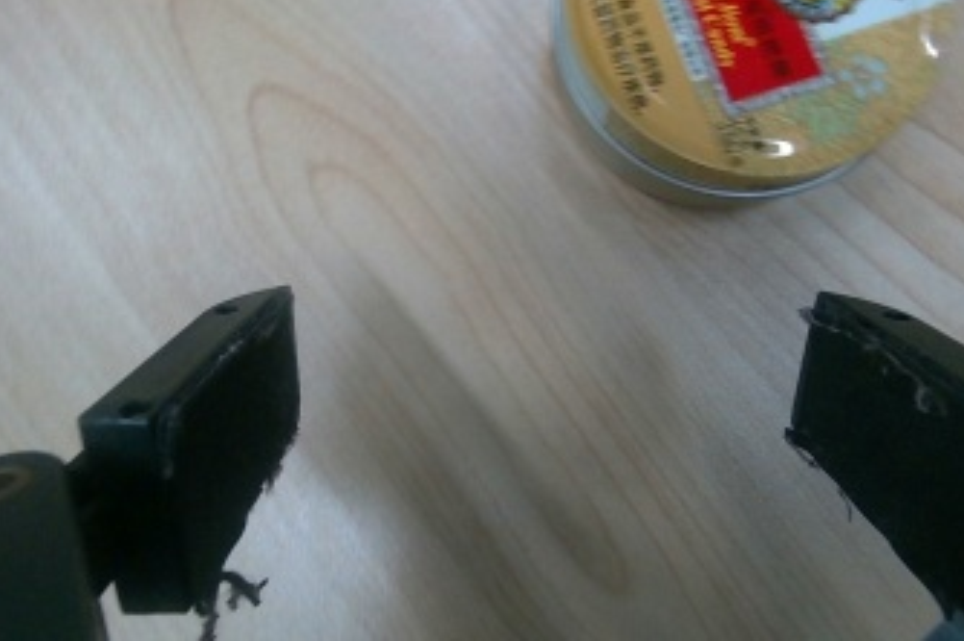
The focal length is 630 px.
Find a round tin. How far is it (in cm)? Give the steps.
Location: (746, 56)
Edges: (561, 75), (936, 75)
Apparent span = 936 - 561 = 375 px
True span ~ 6.7 cm
Depth = focal length * true span / apparent span = 630 * 6.7 / 375 = 11.3 cm
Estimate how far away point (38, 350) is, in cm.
12.5
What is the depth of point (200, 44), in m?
0.14
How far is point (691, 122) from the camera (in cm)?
11.0
